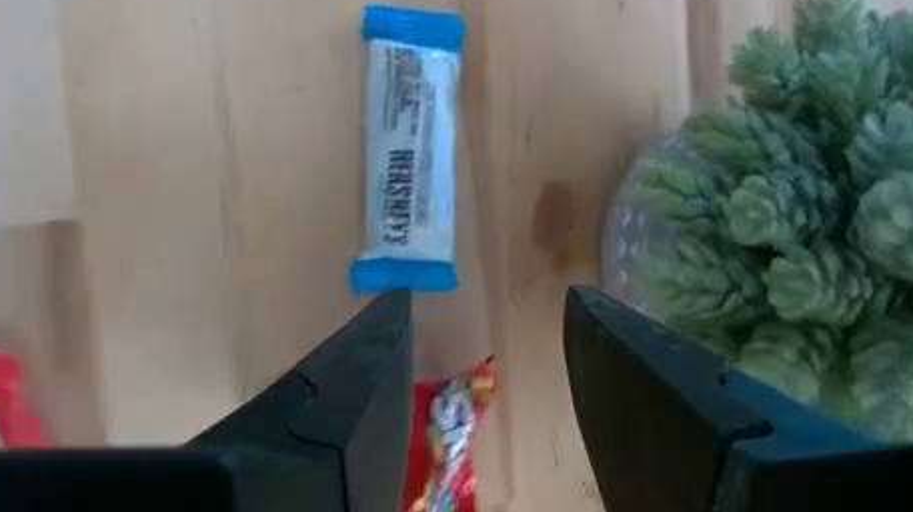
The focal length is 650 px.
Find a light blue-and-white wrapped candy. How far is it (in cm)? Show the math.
Pixel: (409, 153)
Opposite edges: (363, 148), (455, 151)
Size in the image = sqrt((455 - 363)^2 + (151 - 148)^2) = 92 px
Real size ≈ 2.9 cm
Distance = focal length * real size / size in the image = 650 * 2.9 / 92 = 20.5 cm
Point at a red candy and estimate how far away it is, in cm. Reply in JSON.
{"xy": [455, 431], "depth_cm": 20.4}
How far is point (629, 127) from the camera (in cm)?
25.0
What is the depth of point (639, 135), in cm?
25.2
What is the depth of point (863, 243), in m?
0.13
